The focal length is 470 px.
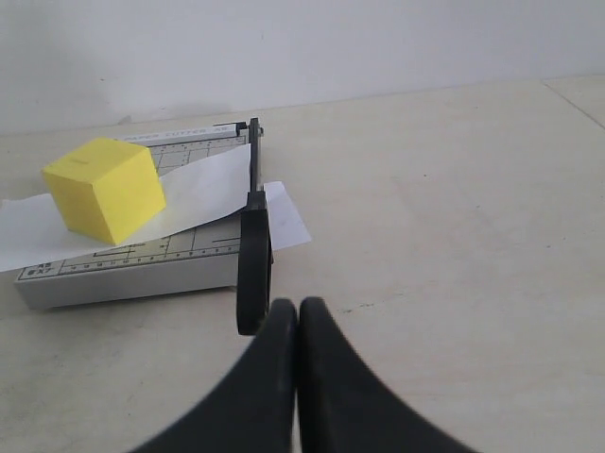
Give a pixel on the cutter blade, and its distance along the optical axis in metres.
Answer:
(253,256), 0.303 metres

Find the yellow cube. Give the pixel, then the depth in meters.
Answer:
[105, 189], 0.361 meters

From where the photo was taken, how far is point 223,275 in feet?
1.214

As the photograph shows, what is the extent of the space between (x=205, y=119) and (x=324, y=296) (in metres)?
0.383

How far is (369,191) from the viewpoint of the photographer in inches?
18.92

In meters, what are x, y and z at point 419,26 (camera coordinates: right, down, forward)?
(0.160, -0.229, 0.620)

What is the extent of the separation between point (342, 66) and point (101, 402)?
19.71 inches

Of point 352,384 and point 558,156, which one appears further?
point 558,156

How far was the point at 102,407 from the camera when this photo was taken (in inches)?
12.11

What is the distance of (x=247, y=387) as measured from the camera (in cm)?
7.7

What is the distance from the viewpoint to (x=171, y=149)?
0.515 meters

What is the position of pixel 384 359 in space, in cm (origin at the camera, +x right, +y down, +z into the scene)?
(5.9, 10.8, 31.8)

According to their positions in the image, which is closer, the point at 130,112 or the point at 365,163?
the point at 365,163

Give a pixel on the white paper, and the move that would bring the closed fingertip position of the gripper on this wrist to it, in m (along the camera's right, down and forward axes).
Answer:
(203, 189), offset (-0.088, -0.045, 0.317)

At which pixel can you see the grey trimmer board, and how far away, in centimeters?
[124, 274], 36.2 centimeters

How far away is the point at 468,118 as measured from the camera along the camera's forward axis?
591 mm

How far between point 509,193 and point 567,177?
0.218 feet

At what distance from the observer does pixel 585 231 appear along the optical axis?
0.403 m

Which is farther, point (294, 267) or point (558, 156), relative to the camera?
point (558, 156)

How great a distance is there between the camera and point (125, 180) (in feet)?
1.232

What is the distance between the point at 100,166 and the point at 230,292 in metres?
0.143
